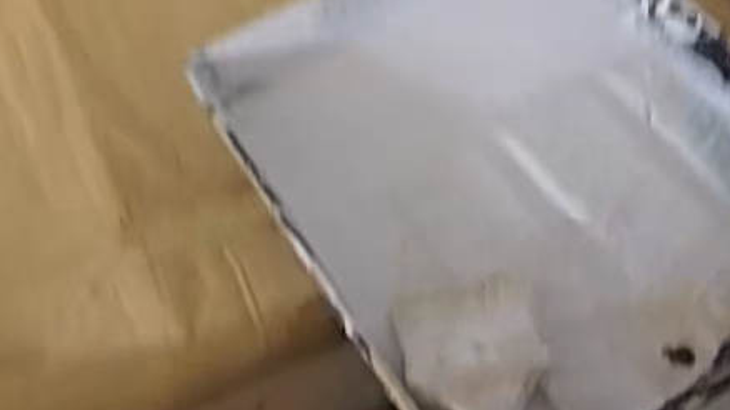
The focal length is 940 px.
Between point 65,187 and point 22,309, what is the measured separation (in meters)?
0.087

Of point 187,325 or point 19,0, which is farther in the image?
point 19,0

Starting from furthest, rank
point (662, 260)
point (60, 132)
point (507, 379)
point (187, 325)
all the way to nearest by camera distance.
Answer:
point (60, 132) > point (187, 325) > point (662, 260) > point (507, 379)

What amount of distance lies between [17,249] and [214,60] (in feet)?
0.568

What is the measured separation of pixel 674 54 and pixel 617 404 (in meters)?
0.241

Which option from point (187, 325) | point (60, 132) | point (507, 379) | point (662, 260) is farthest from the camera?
point (60, 132)

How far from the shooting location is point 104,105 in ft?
2.187

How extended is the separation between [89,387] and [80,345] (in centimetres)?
2.5

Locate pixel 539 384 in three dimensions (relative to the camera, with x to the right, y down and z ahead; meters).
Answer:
(0.088, 0.090, 0.483)

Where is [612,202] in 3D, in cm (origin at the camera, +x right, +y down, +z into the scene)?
(14.8, -0.2, 56.2)

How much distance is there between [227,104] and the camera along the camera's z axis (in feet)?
2.056

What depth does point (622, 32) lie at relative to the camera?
63.0 centimetres

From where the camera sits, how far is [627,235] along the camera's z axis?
54.8 centimetres

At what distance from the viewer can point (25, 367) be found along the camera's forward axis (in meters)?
0.579

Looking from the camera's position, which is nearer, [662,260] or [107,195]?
[662,260]

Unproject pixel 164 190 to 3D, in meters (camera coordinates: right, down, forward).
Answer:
(-0.131, -0.010, 0.623)

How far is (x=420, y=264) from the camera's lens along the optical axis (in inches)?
22.03

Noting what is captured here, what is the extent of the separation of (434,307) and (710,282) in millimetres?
156

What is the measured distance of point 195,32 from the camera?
0.696 meters

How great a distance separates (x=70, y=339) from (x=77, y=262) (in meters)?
0.049

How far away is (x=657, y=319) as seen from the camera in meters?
0.516

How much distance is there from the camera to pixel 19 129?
66.0 cm

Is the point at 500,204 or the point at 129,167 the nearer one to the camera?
the point at 500,204
